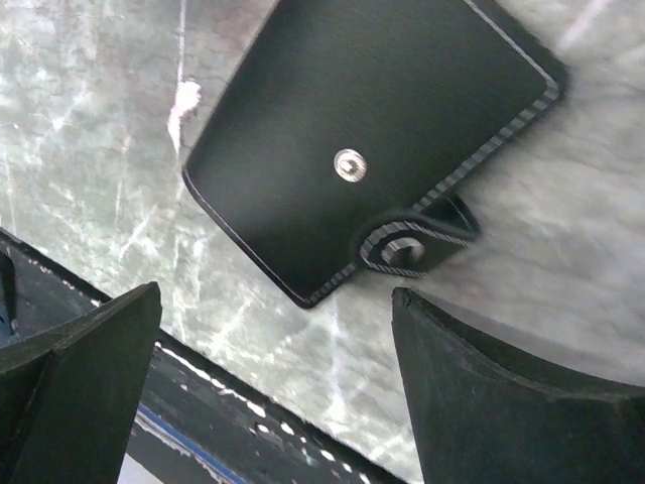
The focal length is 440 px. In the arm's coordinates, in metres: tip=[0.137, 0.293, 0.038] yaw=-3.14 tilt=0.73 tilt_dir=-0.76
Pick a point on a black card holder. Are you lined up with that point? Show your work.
Black card holder: pixel (384, 91)
Spot straight below the gripper: (285, 285)
Offset right in the picture ≈ 0.031 m
Offset up in the picture ≈ 0.067 m
Picture right, in the arm's axes = (cos(yaw), sin(yaw)) = (cos(-3.14), sin(-3.14)) = (-1.000, -0.002)
Picture up, in the arm's axes = (-sin(yaw), cos(yaw)) = (0.002, -1.000)
Move = offset right * picture right + offset up * picture up = 0.031 * (-1.000, -0.002) + 0.067 * (0.002, -1.000) = (-0.031, -0.067) m
New position = tip + move = (0.137, 0.293) + (-0.031, -0.067) = (0.106, 0.226) m
Length of the move = sqrt((-0.031)^2 + (-0.067)^2) = 0.074 m
Lined up (within 0.02 m)? 0.074 >= 0.02, so no
